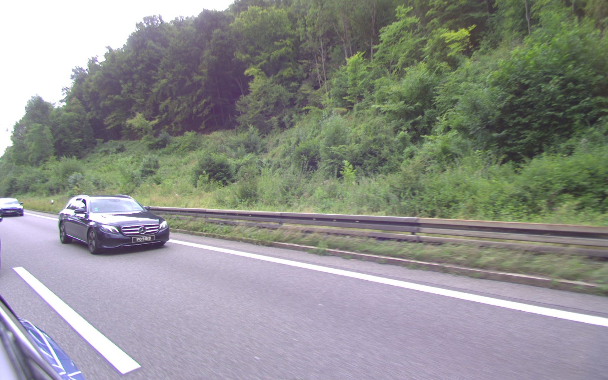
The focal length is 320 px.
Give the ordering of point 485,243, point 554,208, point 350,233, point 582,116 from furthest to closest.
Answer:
point 582,116 → point 554,208 → point 350,233 → point 485,243

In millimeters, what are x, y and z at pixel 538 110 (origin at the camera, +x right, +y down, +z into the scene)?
(10360, -3294, 13694)

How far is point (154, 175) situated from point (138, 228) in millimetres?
53748

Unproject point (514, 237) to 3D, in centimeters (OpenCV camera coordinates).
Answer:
(390, 85, 573)

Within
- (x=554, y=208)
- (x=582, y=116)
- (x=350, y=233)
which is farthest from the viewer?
(x=582, y=116)

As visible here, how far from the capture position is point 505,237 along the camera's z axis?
5.54m

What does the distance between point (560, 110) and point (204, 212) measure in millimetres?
14899

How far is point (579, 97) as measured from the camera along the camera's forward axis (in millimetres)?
12970

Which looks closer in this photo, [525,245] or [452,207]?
[525,245]

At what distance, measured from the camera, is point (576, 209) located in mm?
7030

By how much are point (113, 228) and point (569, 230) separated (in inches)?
420

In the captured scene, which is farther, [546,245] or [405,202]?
[405,202]

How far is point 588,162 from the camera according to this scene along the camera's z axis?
8.52m

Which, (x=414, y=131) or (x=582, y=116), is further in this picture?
(x=414, y=131)

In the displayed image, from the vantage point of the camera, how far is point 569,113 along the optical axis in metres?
13.3

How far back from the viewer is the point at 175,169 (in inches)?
2144

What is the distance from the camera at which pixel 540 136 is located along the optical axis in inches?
555

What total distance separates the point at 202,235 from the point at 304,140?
22.2 m

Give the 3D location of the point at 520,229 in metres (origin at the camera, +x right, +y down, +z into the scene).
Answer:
(3.79, 0.68, 5.42)

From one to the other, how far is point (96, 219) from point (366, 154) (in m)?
20.2

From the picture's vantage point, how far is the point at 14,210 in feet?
86.2

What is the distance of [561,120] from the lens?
13269 mm

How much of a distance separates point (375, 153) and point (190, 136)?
2573 inches
